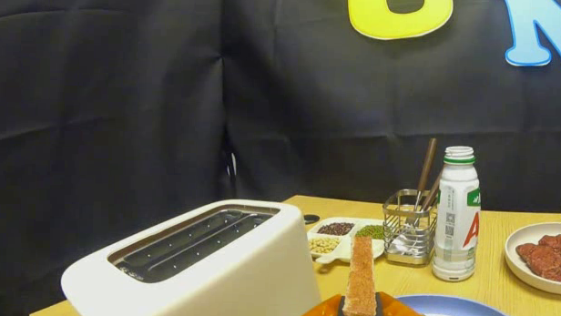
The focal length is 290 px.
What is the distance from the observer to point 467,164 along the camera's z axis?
291 mm

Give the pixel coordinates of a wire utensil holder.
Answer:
(409,227)

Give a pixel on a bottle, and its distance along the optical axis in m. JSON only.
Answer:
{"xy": [456, 218], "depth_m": 0.296}

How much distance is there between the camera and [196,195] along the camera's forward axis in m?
0.876

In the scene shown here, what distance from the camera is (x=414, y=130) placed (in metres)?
0.606

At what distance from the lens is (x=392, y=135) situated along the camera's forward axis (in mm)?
638

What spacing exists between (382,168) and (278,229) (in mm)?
507

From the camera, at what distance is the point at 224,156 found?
0.955 metres

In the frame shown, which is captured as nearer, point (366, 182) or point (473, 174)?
point (473, 174)

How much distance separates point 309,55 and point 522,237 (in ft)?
2.254

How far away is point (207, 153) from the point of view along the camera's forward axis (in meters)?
0.899

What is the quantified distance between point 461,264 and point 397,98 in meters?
0.454

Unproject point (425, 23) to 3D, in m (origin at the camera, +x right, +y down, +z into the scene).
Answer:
(0.311, -0.373, 0.556)

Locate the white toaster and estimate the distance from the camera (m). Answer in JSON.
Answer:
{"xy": [197, 280], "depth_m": 0.158}

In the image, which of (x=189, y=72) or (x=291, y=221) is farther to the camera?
(x=189, y=72)

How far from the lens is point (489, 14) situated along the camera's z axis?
45.9 centimetres

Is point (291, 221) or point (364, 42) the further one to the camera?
point (364, 42)

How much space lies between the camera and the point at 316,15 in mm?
710

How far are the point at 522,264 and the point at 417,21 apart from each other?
626mm

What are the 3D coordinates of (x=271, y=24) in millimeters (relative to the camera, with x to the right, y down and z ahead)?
(-53, -451, 790)
